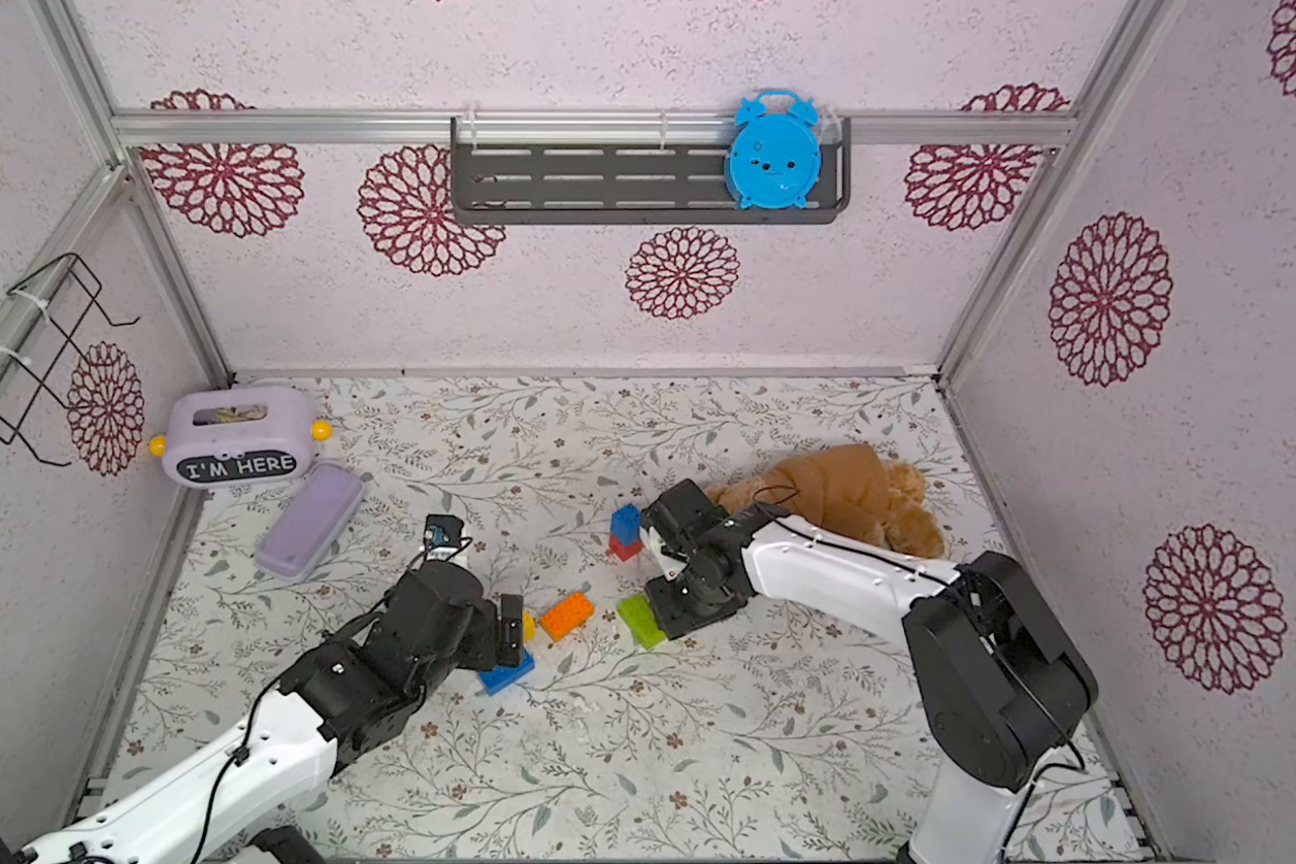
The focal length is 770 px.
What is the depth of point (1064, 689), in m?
0.505
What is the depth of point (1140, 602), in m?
0.886
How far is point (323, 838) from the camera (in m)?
0.808
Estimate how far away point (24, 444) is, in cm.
74.7
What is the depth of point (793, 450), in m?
1.143
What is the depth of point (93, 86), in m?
0.889
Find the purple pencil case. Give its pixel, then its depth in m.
(301, 534), 1.011 m
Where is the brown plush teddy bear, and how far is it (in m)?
(888, 504), 0.978 m
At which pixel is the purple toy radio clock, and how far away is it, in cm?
(252, 434), 104.0 cm
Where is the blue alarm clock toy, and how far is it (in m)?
(772, 154), 0.904 m
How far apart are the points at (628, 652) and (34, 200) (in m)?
0.844
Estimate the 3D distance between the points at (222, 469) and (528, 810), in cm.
60.5
